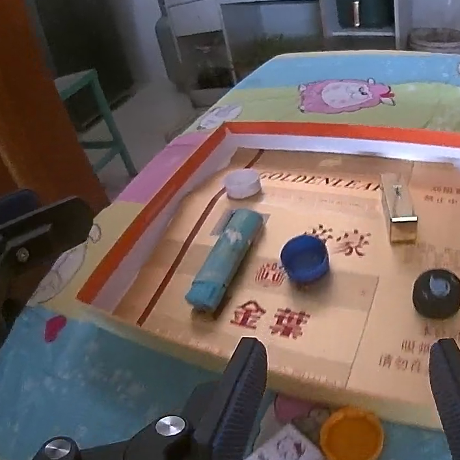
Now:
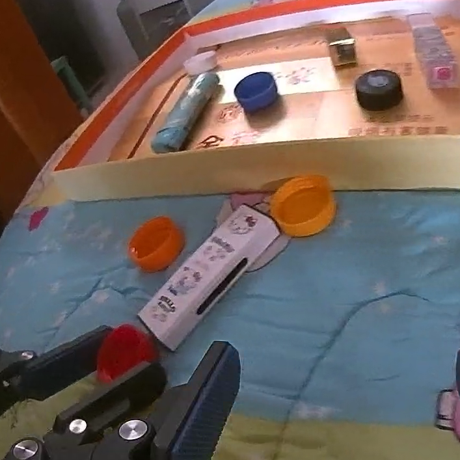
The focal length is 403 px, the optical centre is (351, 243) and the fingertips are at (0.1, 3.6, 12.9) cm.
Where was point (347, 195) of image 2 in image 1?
[395, 428]
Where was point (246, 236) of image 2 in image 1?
out of view
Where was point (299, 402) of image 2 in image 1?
out of view
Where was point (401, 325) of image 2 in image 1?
out of view
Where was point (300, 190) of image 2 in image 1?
[349, 418]
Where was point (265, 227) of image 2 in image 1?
[312, 457]
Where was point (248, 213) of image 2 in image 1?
[296, 438]
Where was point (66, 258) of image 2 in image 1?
[91, 400]
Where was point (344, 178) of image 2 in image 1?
[395, 417]
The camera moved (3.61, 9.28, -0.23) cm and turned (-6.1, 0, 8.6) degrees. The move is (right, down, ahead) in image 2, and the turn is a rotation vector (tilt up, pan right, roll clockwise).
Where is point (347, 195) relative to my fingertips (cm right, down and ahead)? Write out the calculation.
In image 1: (395, 428)
Lens distortion: too large to triangulate
Depth by eye ≈ 19.7 cm
Right of the camera = (x − centre x) × depth / focal length = (347 − 351) × 19.7 / 403 = -0.2 cm
Down from the camera = (y − centre y) × depth / focal length = (195 − 243) × 19.7 / 403 = -2.3 cm
From the fingertips = (right, down, depth) − fingertips = (-0.2, -2.3, 19.7) − (0.1, 3.6, 12.9) = (-0.3, -5.9, 6.8) cm
Would the fingertips close on that exact spot? no
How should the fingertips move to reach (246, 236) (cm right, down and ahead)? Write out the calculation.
In image 1: out of view, so can't triangulate
Depth by eye ≈ 18.0 cm
Right of the camera = (x − centre x) × depth / focal length = (246 − 351) × 18.0 / 403 = -4.7 cm
Down from the camera = (y − centre y) × depth / focal length = (236 − 243) × 18.0 / 403 = -0.3 cm
From the fingertips = (right, down, depth) − fingertips = (-4.7, -0.3, 18.0) − (0.1, 3.6, 12.9) = (-4.8, -3.9, 5.1) cm
Would the fingertips close on that exact spot? no
